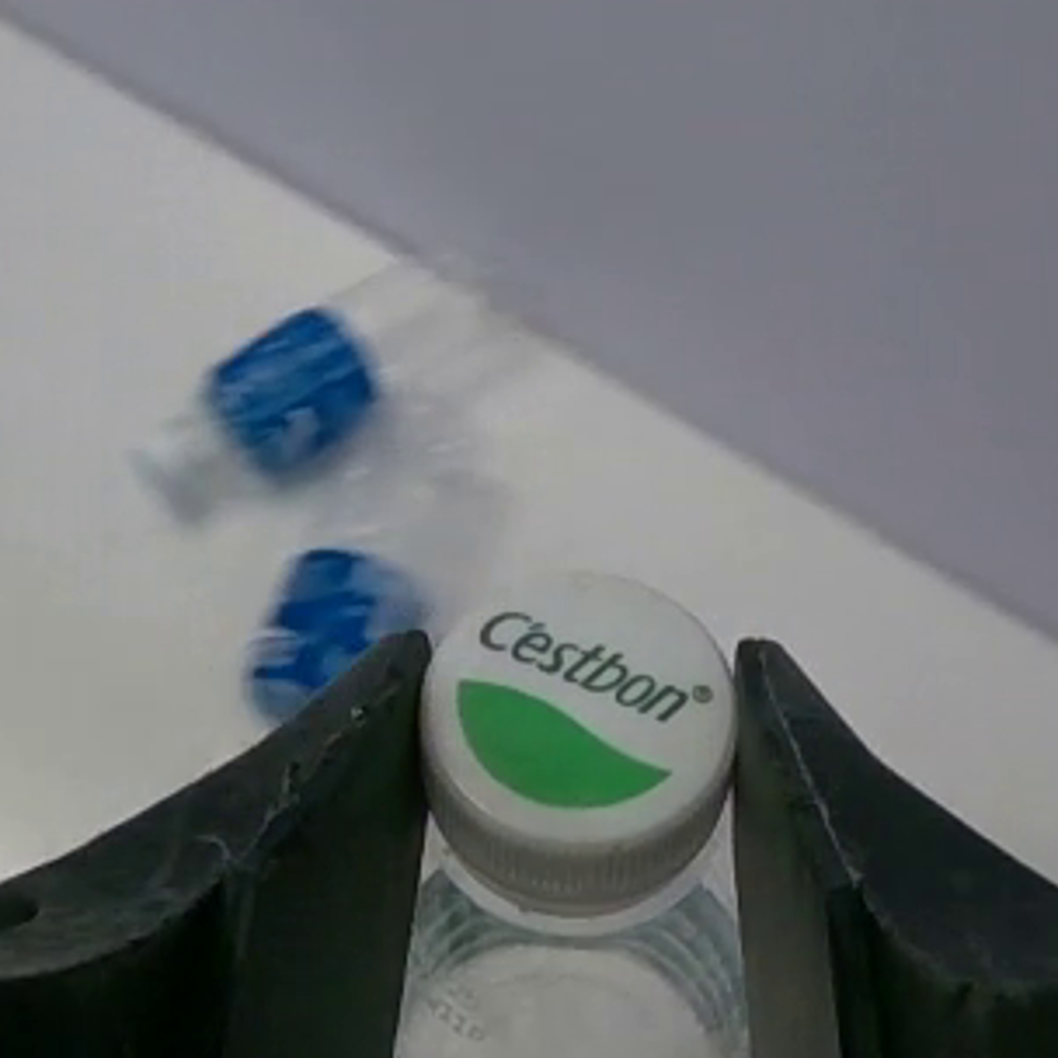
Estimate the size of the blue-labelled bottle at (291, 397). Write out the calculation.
Actual span ≈ 19.4 cm
Edge pixels: (165, 498), (441, 279)
Span in pixels = √((441 - 165)² + (498 - 279)²) = 352 px
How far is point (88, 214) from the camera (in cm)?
78.0
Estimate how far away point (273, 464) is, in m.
0.676
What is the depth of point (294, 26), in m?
0.716
